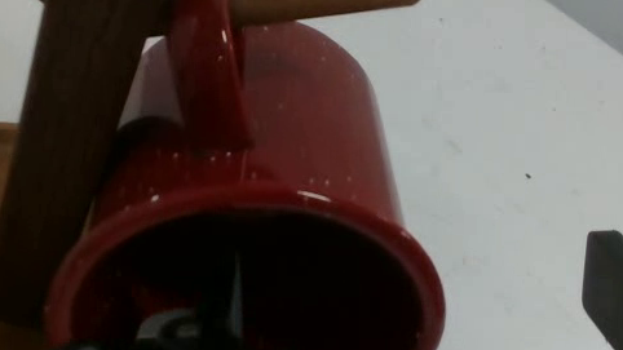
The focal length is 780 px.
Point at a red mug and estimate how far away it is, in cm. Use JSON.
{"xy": [252, 159], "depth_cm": 18.0}
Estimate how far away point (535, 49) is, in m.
0.54
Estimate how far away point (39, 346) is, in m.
0.25
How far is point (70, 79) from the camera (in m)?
0.18
